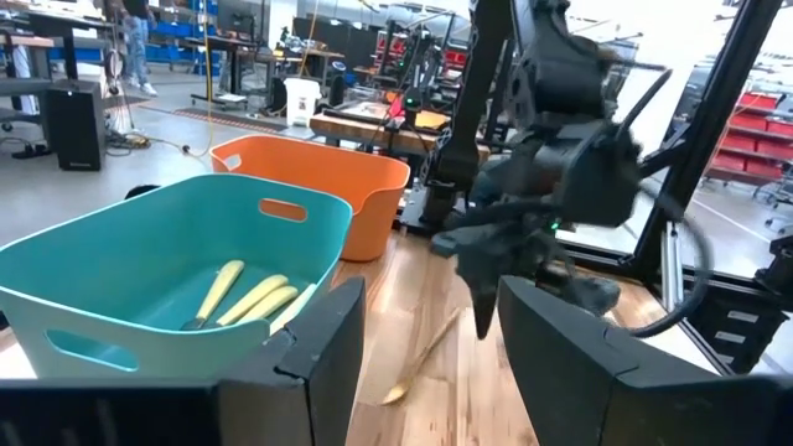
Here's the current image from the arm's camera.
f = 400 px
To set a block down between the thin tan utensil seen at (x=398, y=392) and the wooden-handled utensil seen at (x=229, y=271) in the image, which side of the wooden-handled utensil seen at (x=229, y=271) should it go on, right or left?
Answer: right
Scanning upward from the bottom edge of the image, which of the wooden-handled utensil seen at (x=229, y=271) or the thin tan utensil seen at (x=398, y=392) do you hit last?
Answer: the wooden-handled utensil
